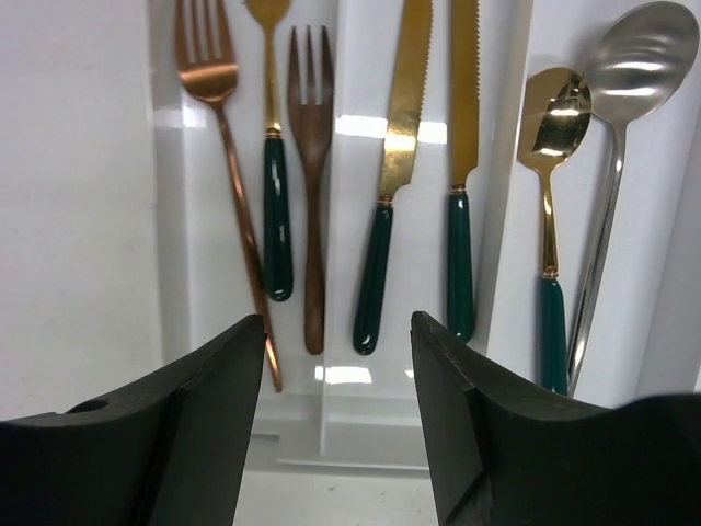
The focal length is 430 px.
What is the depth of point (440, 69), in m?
0.209
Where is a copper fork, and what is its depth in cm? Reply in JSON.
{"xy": [208, 68], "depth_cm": 19.7}
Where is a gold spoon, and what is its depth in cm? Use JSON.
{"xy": [555, 115], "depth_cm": 19.9}
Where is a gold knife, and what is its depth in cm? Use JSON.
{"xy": [414, 33], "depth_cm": 20.3}
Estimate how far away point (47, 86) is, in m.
0.214
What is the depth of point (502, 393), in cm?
7.8
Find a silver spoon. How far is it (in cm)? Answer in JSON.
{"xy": [641, 60], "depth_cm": 19.2}
